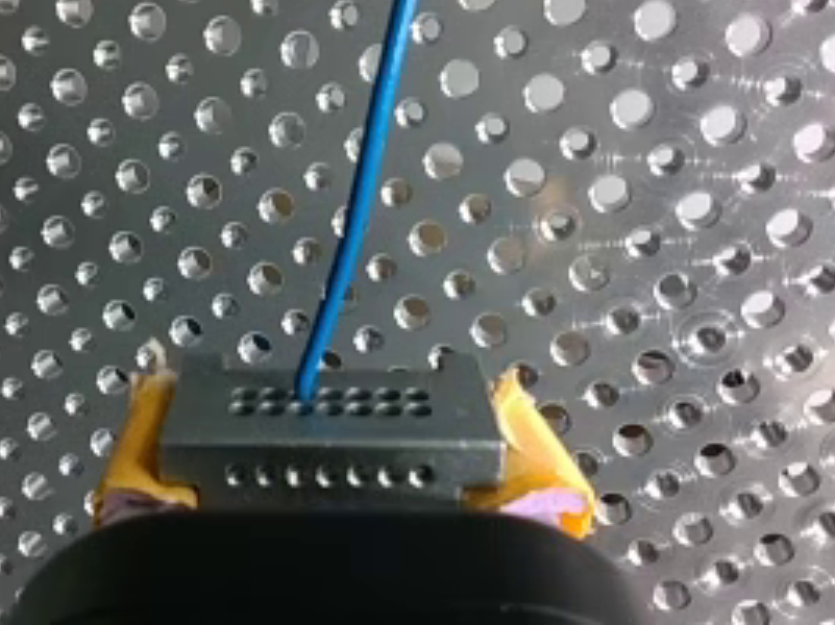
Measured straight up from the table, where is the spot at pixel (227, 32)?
It's 0.0cm up.
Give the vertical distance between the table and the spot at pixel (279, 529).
Its height is 16.2cm.
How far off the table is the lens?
It's 23.2cm up.
